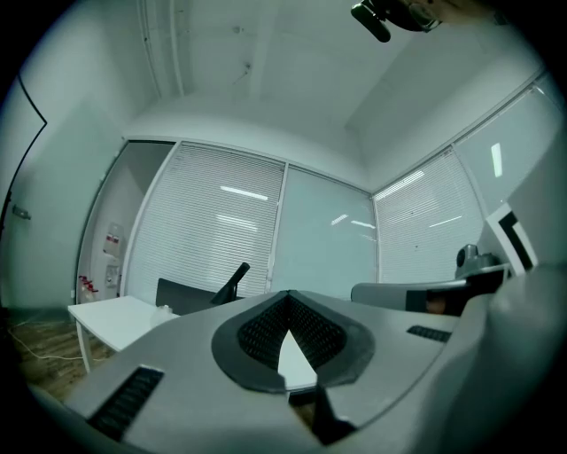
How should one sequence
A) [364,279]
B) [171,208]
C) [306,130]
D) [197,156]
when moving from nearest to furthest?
1. [171,208]
2. [197,156]
3. [364,279]
4. [306,130]

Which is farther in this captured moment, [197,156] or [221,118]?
[221,118]

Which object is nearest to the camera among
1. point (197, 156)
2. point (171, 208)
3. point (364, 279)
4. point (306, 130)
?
point (171, 208)

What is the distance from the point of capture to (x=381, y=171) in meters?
1.52

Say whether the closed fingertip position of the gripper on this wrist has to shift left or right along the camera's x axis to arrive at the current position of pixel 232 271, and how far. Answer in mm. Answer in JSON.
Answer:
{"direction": "left", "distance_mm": 418}

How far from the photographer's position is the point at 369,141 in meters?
1.74

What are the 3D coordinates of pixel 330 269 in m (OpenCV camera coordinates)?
(0.431, 0.409, 1.204)

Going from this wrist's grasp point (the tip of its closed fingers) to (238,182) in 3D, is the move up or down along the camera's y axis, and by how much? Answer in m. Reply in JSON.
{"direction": "up", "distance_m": 0.471}

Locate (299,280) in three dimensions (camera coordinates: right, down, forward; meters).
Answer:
(0.131, 0.471, 1.102)

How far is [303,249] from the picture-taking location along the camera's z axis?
46.79 inches

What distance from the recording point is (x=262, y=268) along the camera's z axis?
1055 mm

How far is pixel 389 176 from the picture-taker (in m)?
1.39

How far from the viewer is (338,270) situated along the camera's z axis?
122.4cm

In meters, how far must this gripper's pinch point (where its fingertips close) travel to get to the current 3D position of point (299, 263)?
1.07

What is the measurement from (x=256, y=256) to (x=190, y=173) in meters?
1.01

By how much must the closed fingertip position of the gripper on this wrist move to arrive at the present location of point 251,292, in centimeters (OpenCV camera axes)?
(-27.3, 46.8, 86.7)

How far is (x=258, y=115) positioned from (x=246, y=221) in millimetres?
1486

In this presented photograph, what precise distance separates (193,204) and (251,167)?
2.164ft

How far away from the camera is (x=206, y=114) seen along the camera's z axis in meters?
1.27

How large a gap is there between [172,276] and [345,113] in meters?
3.02

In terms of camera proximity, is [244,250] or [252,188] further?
[252,188]

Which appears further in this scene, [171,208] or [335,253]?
[335,253]

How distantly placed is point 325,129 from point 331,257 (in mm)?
1882

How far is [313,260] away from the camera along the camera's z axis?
1185 mm

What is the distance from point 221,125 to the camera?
128.5cm

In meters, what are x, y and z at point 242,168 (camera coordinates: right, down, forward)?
(-0.423, -0.573, 1.241)

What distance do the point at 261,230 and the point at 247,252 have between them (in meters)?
0.22
